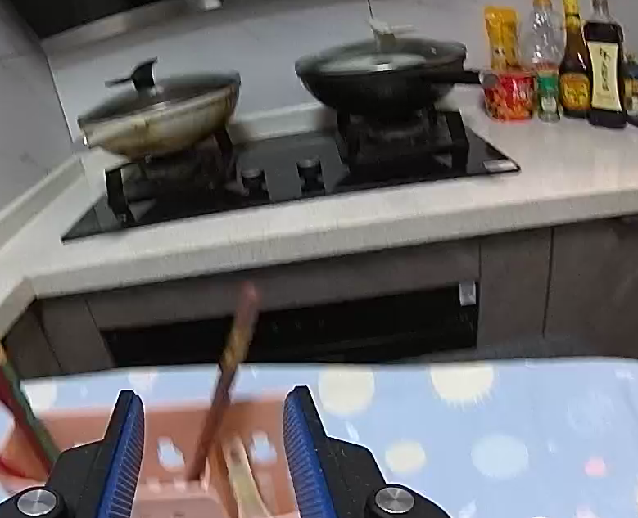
From this vantage point, how far off is point (319, 64)? In centimetres, please. 86.7cm
Camera-to-point (500, 78) range? In centimetres, please. 98.6cm
What's the distance between point (137, 13) and point (419, 26)? In centimetres, please. 64.7cm
